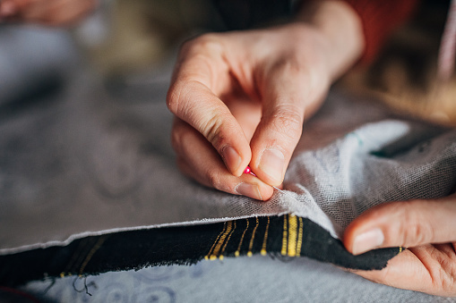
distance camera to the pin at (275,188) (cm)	17.2
